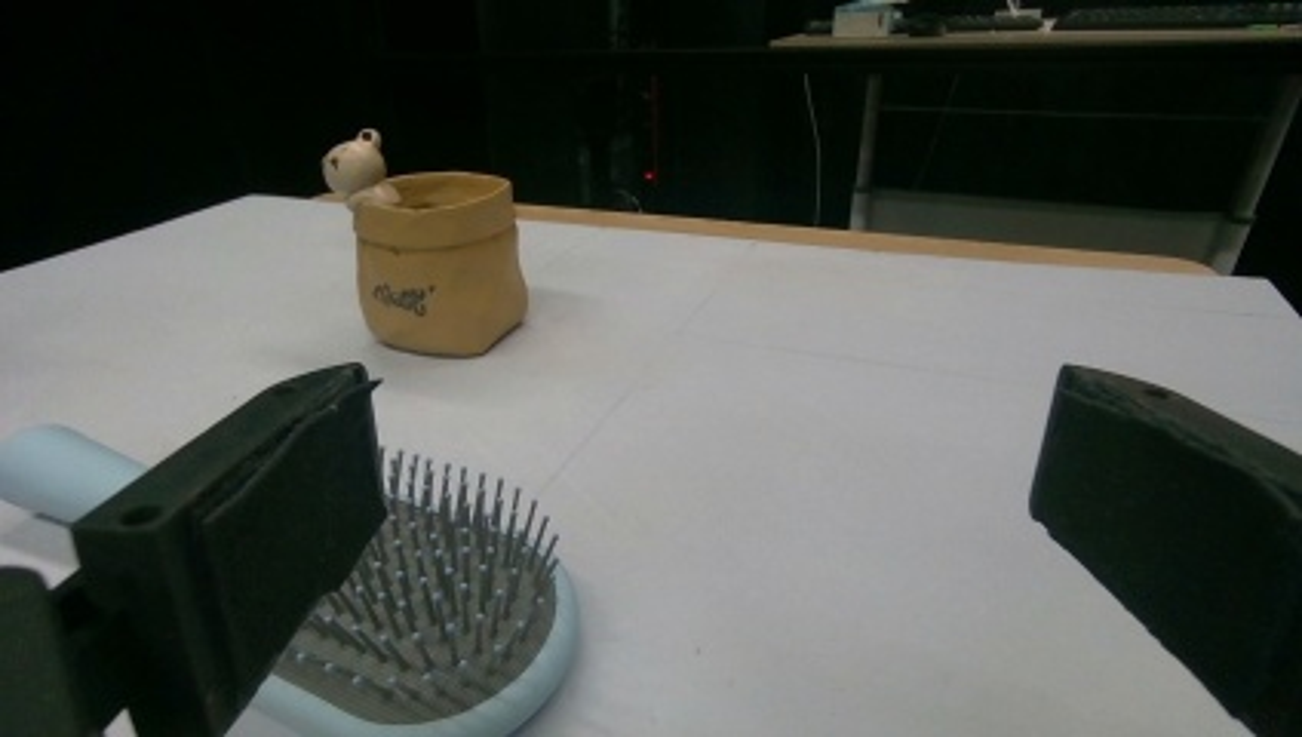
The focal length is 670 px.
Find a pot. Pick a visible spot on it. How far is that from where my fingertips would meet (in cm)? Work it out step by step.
Where the fingertips would meet: at (702, 407), depth: about 11.2 cm
Pot: at (437, 265), depth: about 30.7 cm
Ahead = object depth - fingertip depth = 30.7 - 11.2 = 19.5 cm
Right of the fingertips: about -10.7 cm
Down from the fingertips: about -5.4 cm
Total distance = sqrt(ahead^2 + right^2 + down^2) = sqrt(19.5^2 + (-10.7)^2 + (-5.4)^2) = 22.9 cm
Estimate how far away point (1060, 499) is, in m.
0.083
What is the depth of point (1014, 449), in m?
0.244
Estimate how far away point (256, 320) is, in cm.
38.9
